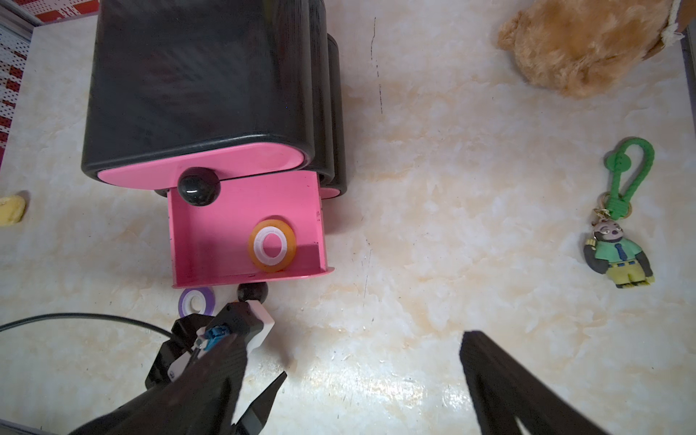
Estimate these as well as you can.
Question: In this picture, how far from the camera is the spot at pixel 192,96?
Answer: Roughly 0.186m.

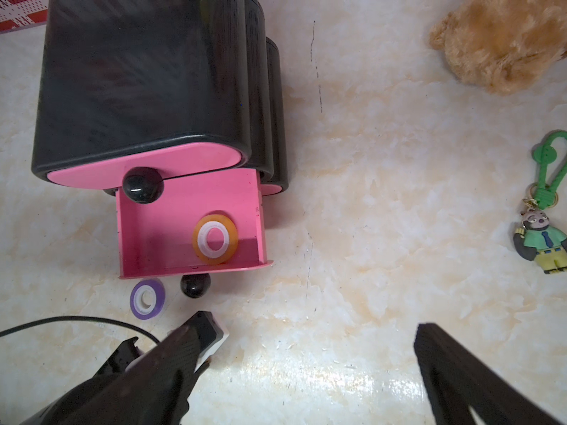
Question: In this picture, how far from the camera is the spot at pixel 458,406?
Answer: Roughly 0.074m.

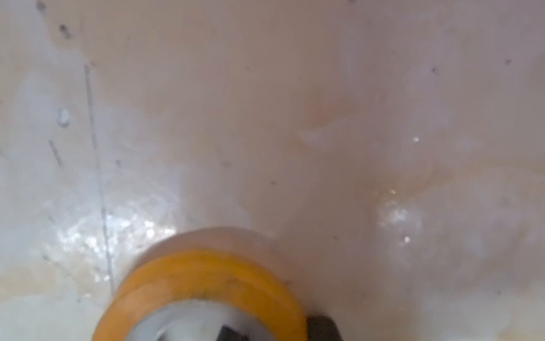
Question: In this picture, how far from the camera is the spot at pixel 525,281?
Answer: Roughly 0.097m.

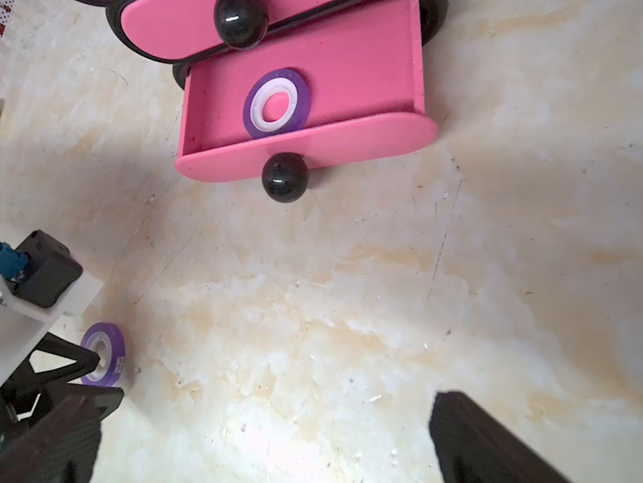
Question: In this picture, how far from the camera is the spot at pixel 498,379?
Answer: Roughly 0.211m.

